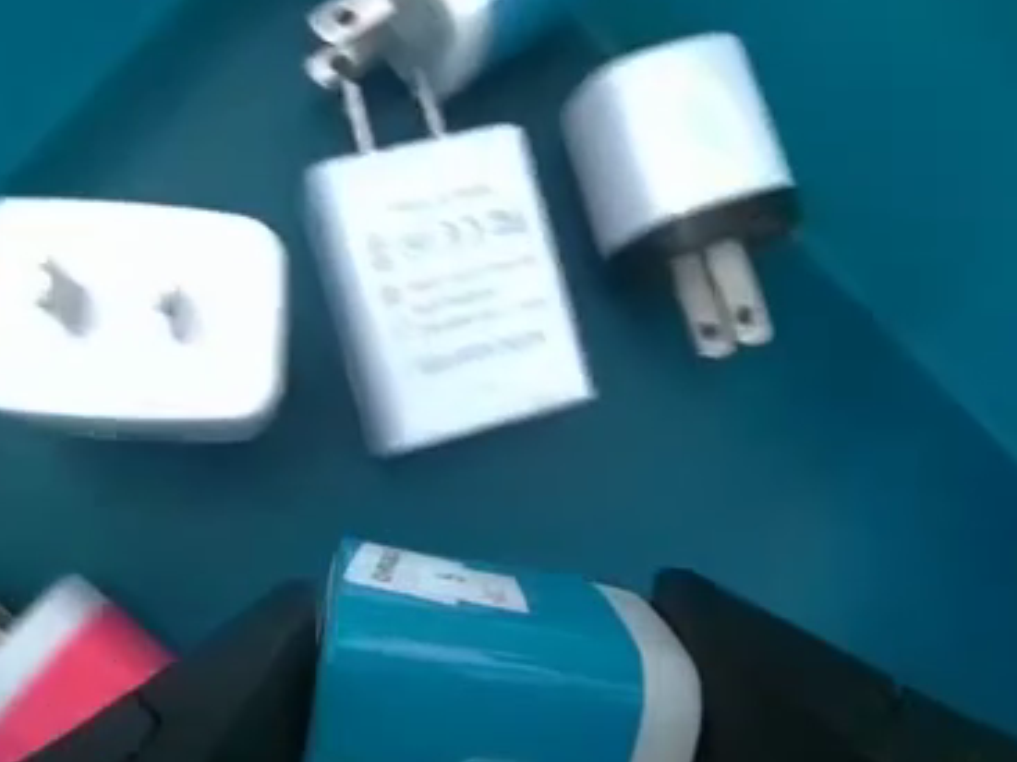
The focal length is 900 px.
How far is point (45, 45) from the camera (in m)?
0.144
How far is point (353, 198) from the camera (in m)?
0.139
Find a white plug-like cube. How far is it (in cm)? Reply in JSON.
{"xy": [123, 295], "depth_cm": 11.4}
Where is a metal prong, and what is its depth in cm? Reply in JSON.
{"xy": [727, 259], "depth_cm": 15.6}
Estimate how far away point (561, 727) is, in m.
0.083
